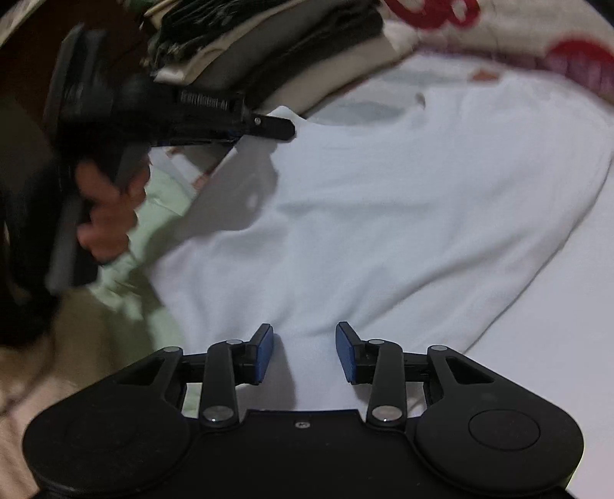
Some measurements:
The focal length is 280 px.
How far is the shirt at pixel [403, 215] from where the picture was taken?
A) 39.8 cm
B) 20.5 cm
B) 20.5 cm

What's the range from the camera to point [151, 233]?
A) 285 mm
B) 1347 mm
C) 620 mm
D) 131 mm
A) 285 mm

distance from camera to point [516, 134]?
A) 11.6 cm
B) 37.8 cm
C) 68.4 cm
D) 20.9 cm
D) 20.9 cm

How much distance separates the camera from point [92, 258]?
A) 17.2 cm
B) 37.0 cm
A) 17.2 cm

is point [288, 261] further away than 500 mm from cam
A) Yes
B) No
B) No

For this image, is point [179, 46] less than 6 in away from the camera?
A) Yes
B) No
B) No

